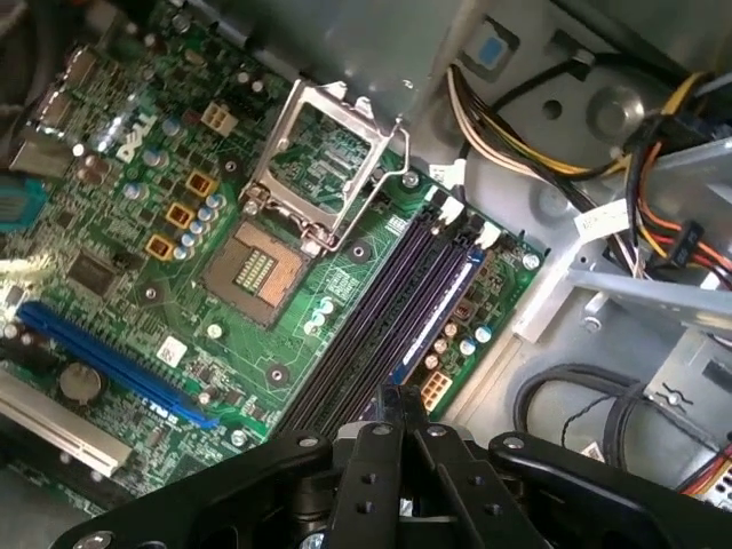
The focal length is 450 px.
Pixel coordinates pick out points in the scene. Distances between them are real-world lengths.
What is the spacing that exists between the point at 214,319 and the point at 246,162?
0.259 ft

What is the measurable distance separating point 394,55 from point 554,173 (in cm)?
11.9

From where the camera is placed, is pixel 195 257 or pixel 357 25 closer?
pixel 357 25

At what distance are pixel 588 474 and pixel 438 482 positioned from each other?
32 mm

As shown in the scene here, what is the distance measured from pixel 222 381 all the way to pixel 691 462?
0.850 ft

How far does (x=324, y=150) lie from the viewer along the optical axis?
8.57 inches

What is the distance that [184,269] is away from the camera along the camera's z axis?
0.223 metres

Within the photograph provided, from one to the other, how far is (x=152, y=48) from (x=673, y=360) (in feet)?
0.889

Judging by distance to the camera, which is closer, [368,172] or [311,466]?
[311,466]

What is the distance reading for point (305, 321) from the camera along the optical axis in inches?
8.90

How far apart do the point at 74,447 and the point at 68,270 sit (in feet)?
0.284

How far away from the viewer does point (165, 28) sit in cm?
21.1

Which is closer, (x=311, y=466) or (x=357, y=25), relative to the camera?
(x=311, y=466)

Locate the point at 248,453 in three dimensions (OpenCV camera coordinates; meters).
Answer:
(-0.028, 0.040, 0.105)

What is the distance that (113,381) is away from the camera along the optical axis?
228 mm

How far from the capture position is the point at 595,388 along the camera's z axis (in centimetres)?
23.2

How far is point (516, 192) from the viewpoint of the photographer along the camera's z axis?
23.1cm

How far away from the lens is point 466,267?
204mm

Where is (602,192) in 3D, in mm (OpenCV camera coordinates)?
(117, -44, 224)

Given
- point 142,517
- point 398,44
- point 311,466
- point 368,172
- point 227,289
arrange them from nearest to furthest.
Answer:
point 142,517
point 311,466
point 398,44
point 368,172
point 227,289

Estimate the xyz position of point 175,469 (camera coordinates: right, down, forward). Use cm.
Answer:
(-9.9, 9.8, 23.2)

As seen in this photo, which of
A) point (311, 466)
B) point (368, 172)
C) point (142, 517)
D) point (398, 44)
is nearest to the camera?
point (142, 517)

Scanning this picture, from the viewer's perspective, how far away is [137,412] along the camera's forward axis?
229 millimetres
